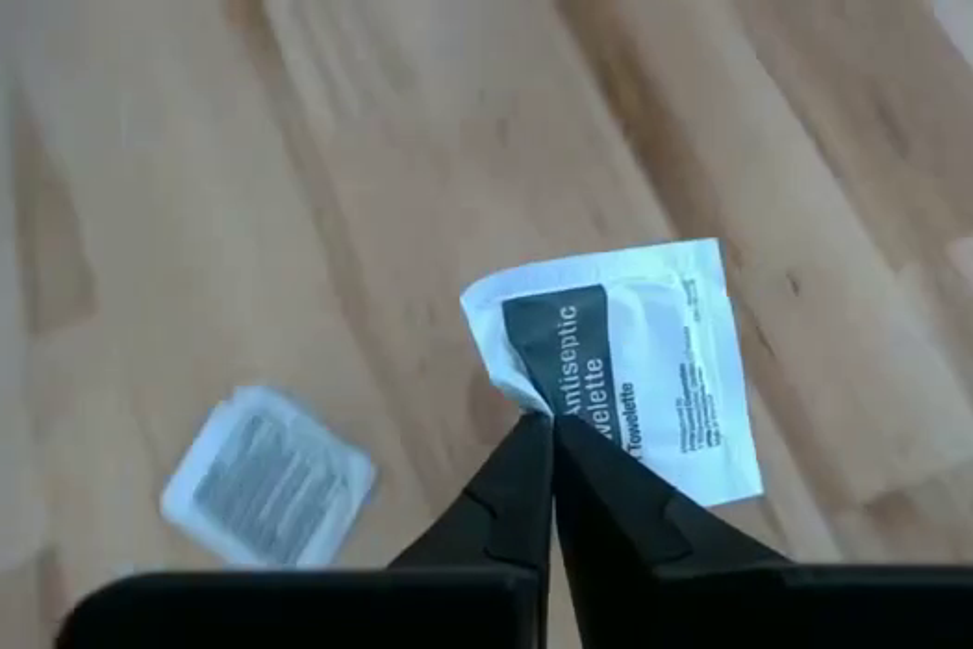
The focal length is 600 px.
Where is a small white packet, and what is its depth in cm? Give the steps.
Position in the image: (269, 484)
Opposite edges: (226, 559), (314, 417)
Apparent span = √((314 − 226)² + (559 − 417)²) = 167 px
Physical span ≈ 5.1 cm
Depth = focal length × physical span / apparent span = 600 × 5.1 / 167 = 18.3 cm
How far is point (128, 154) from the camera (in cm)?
21.3
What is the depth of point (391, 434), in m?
0.175
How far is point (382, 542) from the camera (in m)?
0.172
